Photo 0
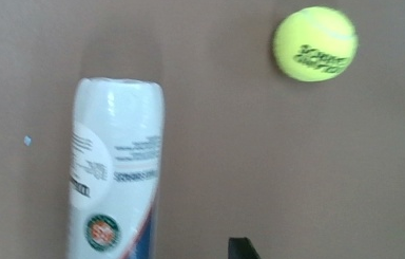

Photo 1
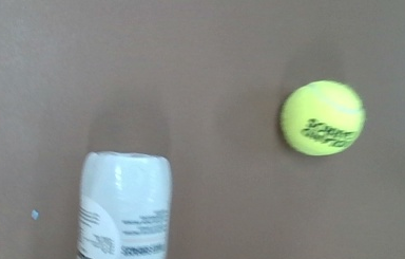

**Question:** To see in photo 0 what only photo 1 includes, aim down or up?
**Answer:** up

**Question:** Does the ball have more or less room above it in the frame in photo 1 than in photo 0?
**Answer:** more

